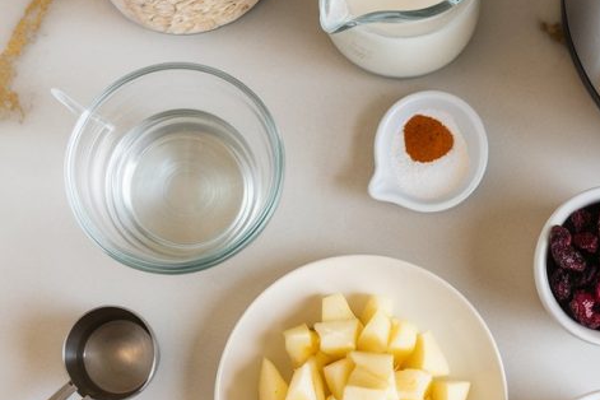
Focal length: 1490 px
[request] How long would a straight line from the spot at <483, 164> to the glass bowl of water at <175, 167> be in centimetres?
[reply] 16.8 centimeters
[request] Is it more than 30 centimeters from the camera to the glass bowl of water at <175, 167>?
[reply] yes
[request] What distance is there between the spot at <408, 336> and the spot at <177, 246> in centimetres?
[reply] 13.4 centimeters
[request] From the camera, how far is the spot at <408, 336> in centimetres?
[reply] 77.4 centimeters
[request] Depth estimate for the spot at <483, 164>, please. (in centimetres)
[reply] 78.7 centimeters
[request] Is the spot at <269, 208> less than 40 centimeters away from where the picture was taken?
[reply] no
